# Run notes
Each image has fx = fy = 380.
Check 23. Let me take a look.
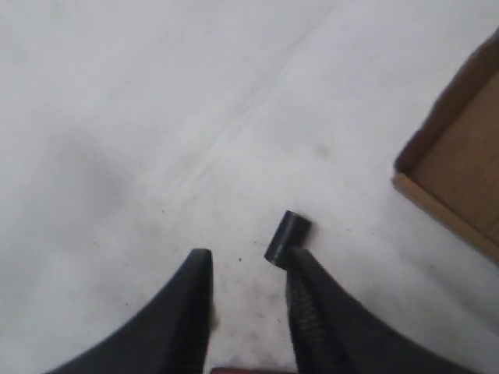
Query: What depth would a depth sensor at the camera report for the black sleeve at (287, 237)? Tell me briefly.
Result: Roughly 23.0 cm from the viewpoint.
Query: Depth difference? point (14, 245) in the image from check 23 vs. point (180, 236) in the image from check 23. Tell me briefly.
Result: 4.6 cm behind.
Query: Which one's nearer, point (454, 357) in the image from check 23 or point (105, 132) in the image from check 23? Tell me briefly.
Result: Point (454, 357) in the image from check 23, I think.
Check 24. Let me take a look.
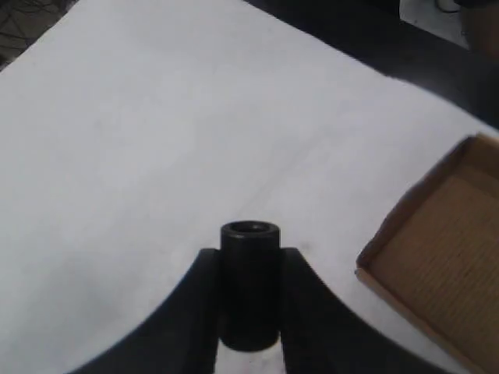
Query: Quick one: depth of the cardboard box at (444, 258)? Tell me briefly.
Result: About 30.9 cm.
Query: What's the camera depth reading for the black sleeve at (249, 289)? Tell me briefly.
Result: 10.4 cm.
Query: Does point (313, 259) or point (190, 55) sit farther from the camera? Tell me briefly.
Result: point (190, 55)
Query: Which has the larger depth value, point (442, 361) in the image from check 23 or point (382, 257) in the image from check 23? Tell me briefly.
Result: Point (382, 257) in the image from check 23, by depth.
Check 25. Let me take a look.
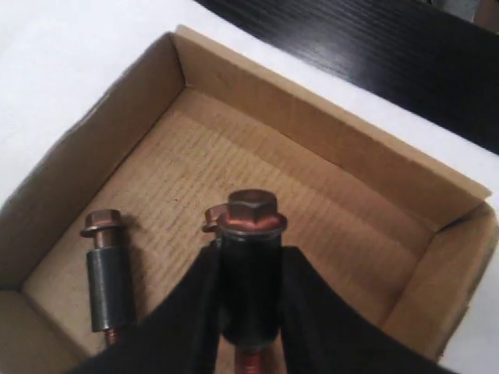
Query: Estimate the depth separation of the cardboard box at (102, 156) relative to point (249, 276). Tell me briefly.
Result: Roughly 8.6 cm.
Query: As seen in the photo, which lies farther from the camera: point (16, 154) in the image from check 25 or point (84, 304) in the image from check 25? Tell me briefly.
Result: That would be point (16, 154) in the image from check 25.
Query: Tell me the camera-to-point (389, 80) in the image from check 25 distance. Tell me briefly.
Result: It's roughly 21.2 cm from the lens.
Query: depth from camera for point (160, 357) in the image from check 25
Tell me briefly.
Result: It's 6.3 cm away.
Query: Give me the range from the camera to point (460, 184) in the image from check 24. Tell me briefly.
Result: 32.8 cm or so.
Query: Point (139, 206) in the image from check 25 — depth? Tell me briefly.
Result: About 19.5 cm.
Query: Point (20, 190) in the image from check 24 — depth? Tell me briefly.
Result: Roughly 41.6 cm from the viewpoint.
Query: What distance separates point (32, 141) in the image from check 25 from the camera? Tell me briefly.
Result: The depth is 21.3 cm.
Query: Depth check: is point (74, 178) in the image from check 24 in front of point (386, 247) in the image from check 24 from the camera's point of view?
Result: Nope.
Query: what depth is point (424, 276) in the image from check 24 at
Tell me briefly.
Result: It's 30.7 cm away.
